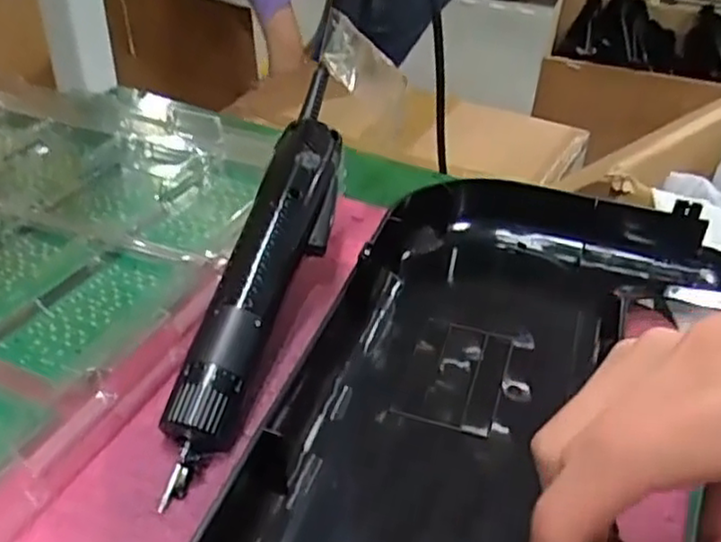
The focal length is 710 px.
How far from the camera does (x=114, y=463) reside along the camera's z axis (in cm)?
32.3

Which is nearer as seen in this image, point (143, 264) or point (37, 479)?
point (37, 479)

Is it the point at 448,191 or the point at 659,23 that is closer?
the point at 448,191

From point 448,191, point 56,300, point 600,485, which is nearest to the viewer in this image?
point 600,485

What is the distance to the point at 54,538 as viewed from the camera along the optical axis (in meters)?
0.29

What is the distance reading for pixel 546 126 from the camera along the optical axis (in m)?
1.18

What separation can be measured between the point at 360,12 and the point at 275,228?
97.0cm

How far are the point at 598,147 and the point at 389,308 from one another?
1260 millimetres

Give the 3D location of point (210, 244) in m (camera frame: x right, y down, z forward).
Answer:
(-0.096, -0.017, 0.456)

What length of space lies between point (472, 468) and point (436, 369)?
0.232 ft

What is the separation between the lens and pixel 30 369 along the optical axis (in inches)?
13.97

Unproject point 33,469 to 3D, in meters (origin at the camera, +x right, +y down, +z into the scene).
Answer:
(-0.143, 0.087, 0.311)

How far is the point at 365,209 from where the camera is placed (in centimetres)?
49.9

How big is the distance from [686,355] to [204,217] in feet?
1.13

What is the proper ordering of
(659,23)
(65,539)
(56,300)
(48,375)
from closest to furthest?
1. (65,539)
2. (48,375)
3. (56,300)
4. (659,23)

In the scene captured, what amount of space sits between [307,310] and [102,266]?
0.12 m

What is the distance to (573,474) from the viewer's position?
18.2 centimetres

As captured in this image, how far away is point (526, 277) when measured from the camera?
1.479 feet

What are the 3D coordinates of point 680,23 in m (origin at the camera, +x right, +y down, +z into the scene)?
(0.818, -0.632, 1.823)

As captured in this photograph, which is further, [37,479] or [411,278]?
[411,278]

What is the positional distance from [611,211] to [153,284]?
28.3 centimetres

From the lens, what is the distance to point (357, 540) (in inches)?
11.52

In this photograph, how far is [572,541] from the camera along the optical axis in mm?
181
